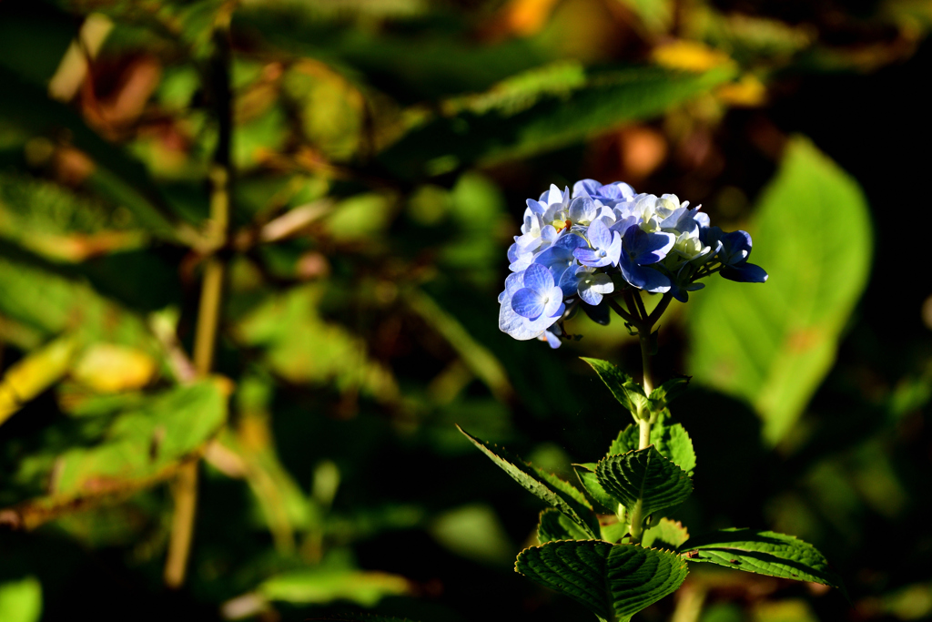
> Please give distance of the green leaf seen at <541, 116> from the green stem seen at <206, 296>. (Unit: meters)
0.218m
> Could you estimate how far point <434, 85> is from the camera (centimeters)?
77.6cm
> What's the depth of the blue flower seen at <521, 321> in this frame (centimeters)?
32.9cm
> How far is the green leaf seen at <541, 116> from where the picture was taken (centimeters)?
52.0cm
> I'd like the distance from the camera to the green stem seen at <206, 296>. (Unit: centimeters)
53.5cm
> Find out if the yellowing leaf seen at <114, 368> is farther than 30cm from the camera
yes
